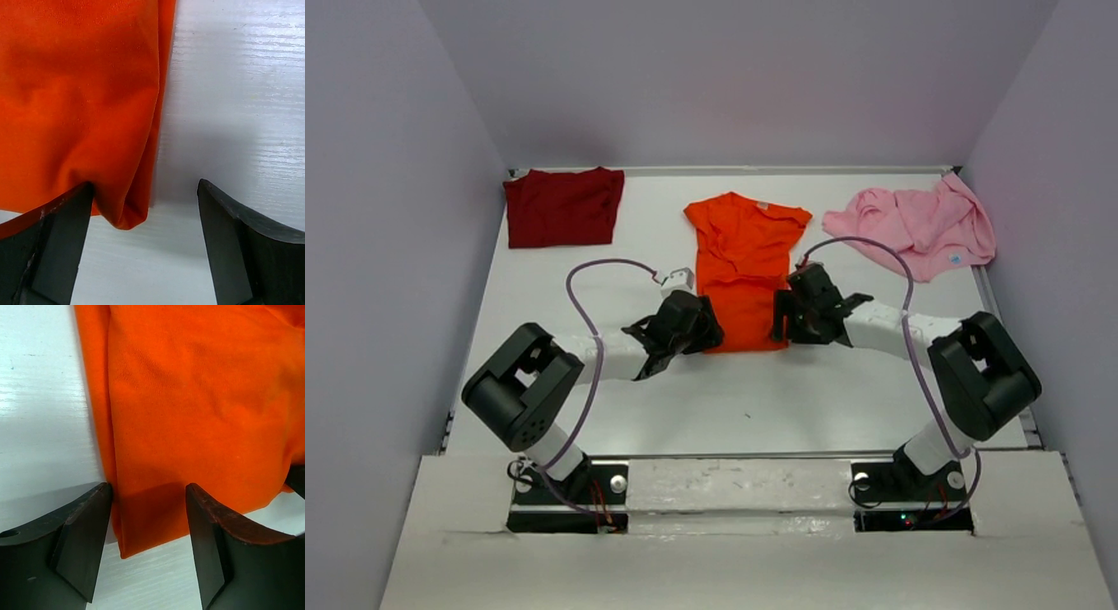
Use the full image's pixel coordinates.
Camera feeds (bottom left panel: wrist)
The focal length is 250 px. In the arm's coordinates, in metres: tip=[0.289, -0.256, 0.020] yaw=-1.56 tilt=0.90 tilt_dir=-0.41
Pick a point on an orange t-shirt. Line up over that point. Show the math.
Orange t-shirt: at (204, 400)
Where the gripper would land: (144, 488)
Error right in the picture ≈ 0.041 m
Error up in the picture ≈ 0.054 m
Picture right, in the arm's axes = (cos(yaw), sin(yaw)) = (cos(-1.56), sin(-1.56)) = (0.011, -1.000)
Picture up, in the arm's axes = (-sin(yaw), cos(yaw)) = (1.000, 0.011)
Move = error right × picture right + error up × picture up = 0.041 × (0.011, -1.000) + 0.054 × (1.000, 0.011) = (0.054, -0.040) m
Goal = tip + move = (0.289, -0.256) + (0.054, -0.040) = (0.343, -0.296) m
Distance to move = √(0.054² + (-0.040)²) = 0.067 m
Lined up before the move (within 0.02 m)? 0.067 ≥ 0.02, so no
